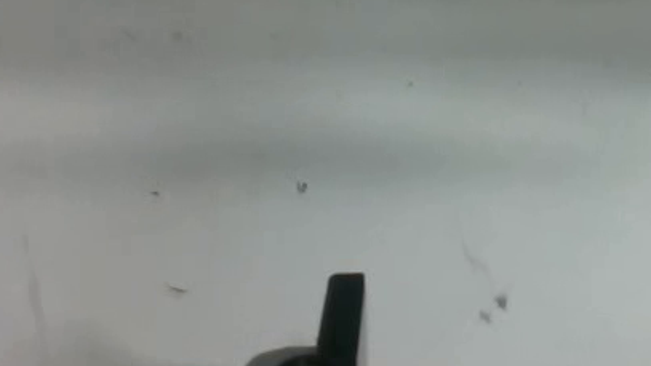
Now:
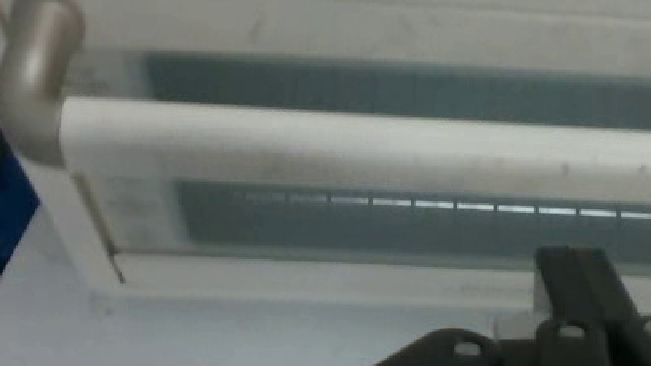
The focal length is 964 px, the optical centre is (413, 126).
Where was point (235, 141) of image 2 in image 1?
out of view
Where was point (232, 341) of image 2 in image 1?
out of view
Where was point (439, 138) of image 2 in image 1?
out of view
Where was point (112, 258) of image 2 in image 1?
out of view
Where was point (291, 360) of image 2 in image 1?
[297, 10]
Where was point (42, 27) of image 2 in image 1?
out of view
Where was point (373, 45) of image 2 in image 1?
out of view
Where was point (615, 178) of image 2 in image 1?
out of view
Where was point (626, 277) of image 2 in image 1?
out of view
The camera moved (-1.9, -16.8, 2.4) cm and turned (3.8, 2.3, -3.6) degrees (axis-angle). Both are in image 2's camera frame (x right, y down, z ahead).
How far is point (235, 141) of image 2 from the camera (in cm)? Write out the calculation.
Same point in image 1: out of view, so can't triangulate
Depth: about 26.6 cm
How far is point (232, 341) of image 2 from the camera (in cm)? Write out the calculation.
Same point in image 1: out of view, so can't triangulate
Depth: about 54.9 cm
